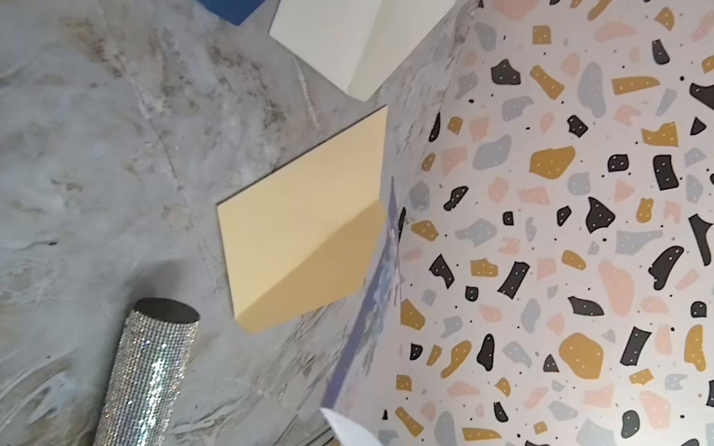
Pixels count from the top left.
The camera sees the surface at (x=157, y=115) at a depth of 311 mm.
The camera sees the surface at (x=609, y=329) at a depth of 593 mm.
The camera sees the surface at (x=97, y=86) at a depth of 278 mm.
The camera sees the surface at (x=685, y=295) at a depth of 550 mm.
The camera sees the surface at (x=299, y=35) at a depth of 374 mm.
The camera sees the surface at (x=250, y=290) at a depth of 442 mm.
